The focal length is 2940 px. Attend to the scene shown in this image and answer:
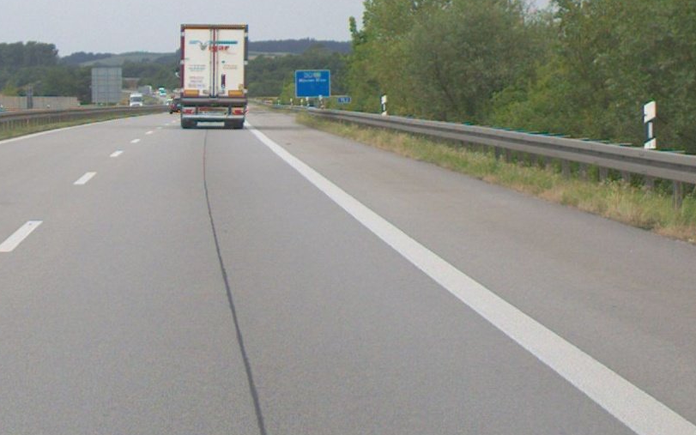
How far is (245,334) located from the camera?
17768 millimetres

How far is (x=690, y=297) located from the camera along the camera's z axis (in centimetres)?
2097

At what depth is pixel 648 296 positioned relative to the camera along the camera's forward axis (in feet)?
69.1

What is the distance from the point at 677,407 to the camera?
13.9 m

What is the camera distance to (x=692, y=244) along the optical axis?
27.3 meters

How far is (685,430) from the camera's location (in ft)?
42.5

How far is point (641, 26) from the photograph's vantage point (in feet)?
177

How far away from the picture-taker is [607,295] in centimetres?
2115

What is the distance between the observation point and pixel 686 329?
18294 millimetres
